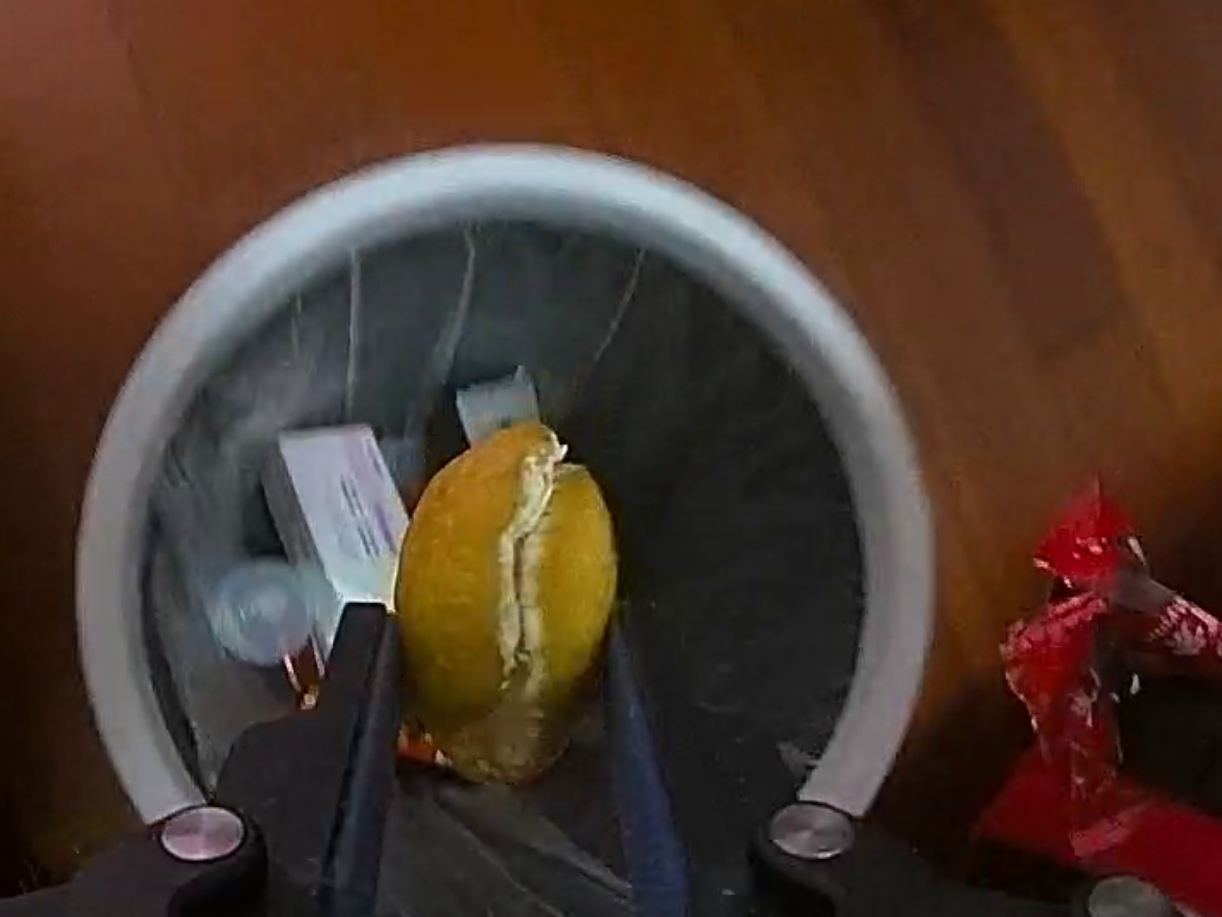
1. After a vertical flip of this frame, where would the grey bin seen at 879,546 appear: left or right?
right
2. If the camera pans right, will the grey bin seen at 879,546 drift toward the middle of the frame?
yes
